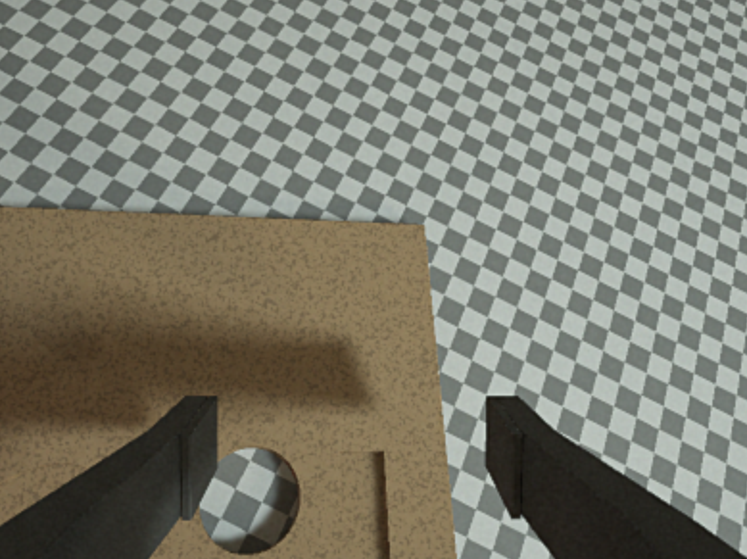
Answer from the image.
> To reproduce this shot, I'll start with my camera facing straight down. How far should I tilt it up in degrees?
Approx. 24 degrees
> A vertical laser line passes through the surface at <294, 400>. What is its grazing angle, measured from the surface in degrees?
Approx. 90 degrees
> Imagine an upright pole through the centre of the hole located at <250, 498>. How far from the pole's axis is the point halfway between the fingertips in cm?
Approx. 3.0 centimeters
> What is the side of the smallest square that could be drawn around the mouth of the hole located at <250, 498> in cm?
Approx. 3.1 centimeters
